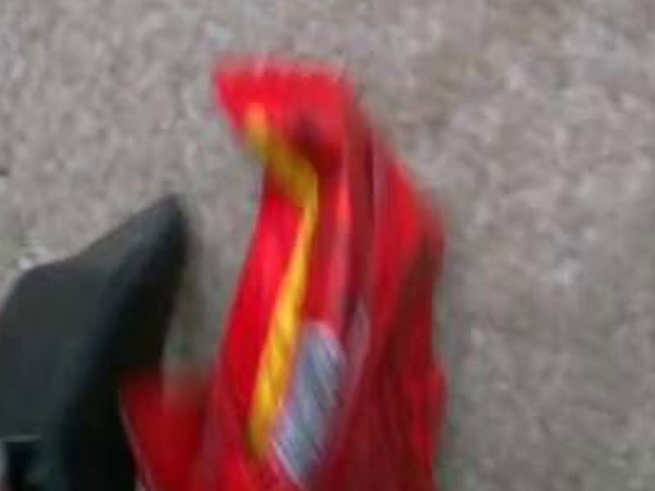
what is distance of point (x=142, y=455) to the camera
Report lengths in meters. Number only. 0.100
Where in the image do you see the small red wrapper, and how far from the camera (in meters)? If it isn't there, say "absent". (x=312, y=426), 0.101 m
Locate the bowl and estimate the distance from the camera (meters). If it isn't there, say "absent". absent
